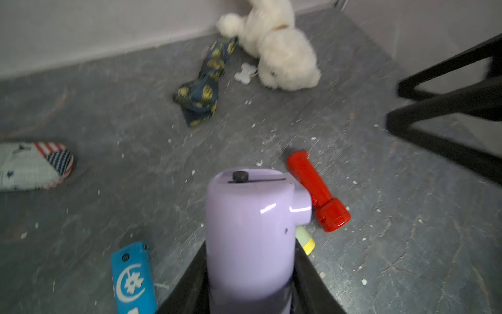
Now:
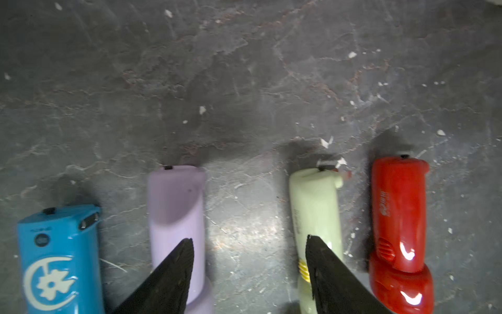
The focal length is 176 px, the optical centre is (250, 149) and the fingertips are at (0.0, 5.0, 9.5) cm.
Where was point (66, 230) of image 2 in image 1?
[138, 247]
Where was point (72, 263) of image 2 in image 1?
[141, 269]
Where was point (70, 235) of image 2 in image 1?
[140, 250]
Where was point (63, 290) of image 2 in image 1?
[138, 285]
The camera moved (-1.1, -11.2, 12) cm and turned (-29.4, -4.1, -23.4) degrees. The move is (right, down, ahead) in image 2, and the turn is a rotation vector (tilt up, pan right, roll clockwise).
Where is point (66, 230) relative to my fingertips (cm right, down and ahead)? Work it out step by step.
In image 1: (138, 247)
Lens distortion: small
With the camera's turn undone = (138, 247) rotated by (29.4, 4.1, 23.4) degrees = (153, 106)
Disparity in y = 106 - 230 = -124 px
Pixels from centre = 106 - 149 = -43 px
Depth = (focal length * move down - pixels from centre * move ahead) / disparity = (176 * (-11.2) - (-43) * 12) / (-124) = (-1971.2 - (-516)) / (-124) = -1455.2 / (-124) = 11.7 cm
Right of the camera ≈ -12.3 cm
Down from the camera ≈ 5.1 cm
Offset = (right, down, depth) - fingertips = (-12.3, 5.1, 11.7) - (0.0, 5.0, 9.5) = (-12.3, 0.1, 2.2) cm
Between the fingers? no
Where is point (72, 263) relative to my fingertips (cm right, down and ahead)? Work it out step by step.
In image 1: (141, 269)
Lens distortion: small
With the camera's turn undone = (141, 269) rotated by (29.4, 4.1, 23.4) degrees = (154, 124)
Disparity in y = 124 - 263 = -139 px
Pixels from centre = 124 - 149 = -25 px
Depth = (focal length * move down - pixels from centre * move ahead) / disparity = (176 * (-11.2) - (-25) * 12) / (-139) = (-1971.2 - (-300)) / (-139) = -1671.2 / (-139) = 12.0 cm
Right of the camera ≈ -12.2 cm
Down from the camera ≈ 7.3 cm
Offset = (right, down, depth) - fingertips = (-12.2, 7.3, 12.0) - (0.0, 5.0, 9.5) = (-12.2, 2.3, 2.5) cm
Between the fingers? no
